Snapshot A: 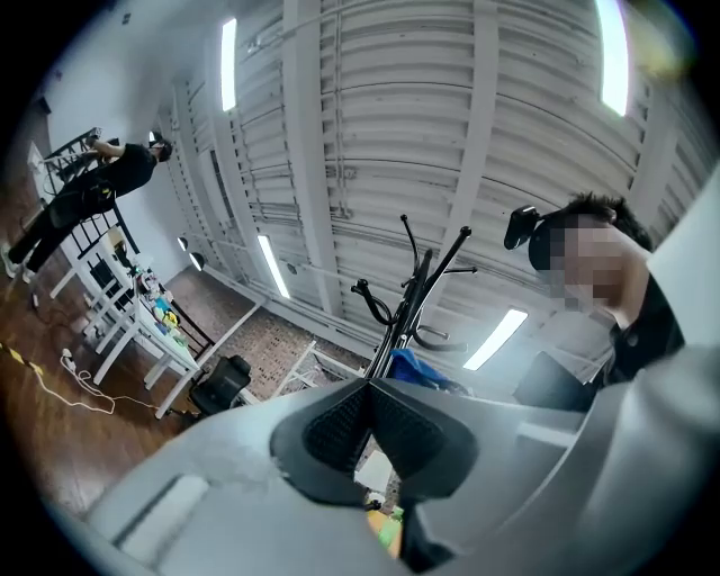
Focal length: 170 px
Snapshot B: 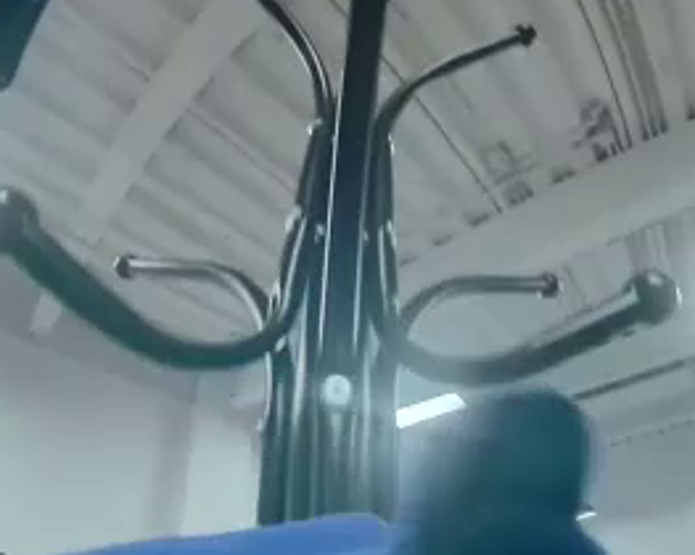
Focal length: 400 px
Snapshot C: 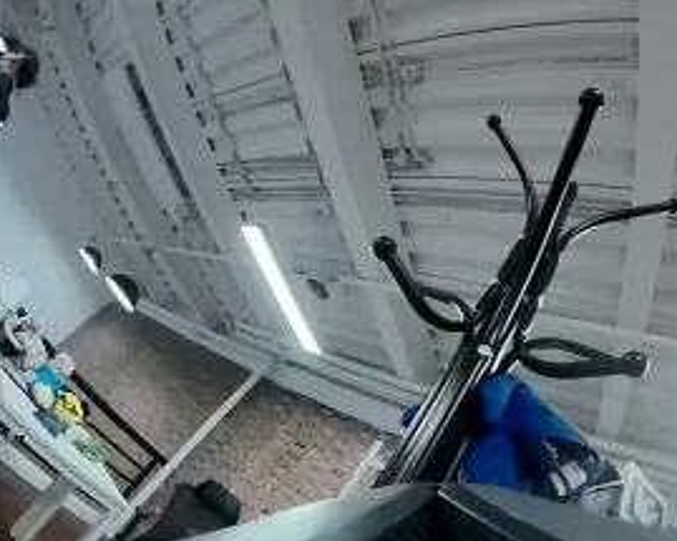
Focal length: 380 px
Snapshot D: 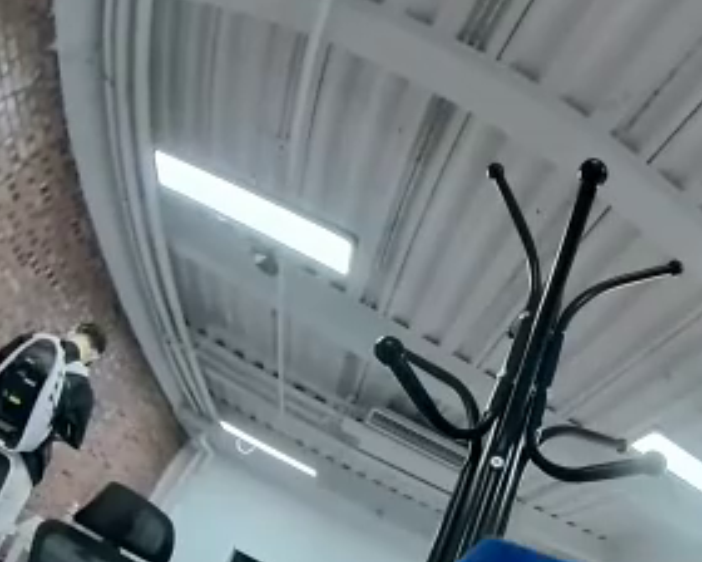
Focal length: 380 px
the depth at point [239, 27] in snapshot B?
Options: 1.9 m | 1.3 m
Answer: 1.3 m
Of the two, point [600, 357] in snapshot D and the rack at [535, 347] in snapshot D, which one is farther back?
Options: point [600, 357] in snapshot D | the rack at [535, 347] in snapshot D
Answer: point [600, 357] in snapshot D
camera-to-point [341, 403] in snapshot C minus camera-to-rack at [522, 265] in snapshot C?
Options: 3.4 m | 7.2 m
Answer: 3.4 m
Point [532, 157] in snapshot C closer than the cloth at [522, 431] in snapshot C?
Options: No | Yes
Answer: No
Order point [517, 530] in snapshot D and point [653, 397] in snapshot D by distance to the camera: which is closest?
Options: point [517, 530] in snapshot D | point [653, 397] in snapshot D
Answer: point [653, 397] in snapshot D
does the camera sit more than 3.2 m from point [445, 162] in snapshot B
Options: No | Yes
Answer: No
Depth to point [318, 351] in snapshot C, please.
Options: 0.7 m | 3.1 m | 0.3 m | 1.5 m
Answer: 3.1 m
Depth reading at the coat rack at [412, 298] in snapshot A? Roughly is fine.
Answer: 0.4 m
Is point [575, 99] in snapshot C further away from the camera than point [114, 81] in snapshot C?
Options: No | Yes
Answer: No
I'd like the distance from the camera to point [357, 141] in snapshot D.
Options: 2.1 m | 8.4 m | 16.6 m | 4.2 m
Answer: 2.1 m
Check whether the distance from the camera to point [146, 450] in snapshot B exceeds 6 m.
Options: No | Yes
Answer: No
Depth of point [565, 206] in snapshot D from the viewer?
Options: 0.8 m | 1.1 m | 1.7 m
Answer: 1.7 m
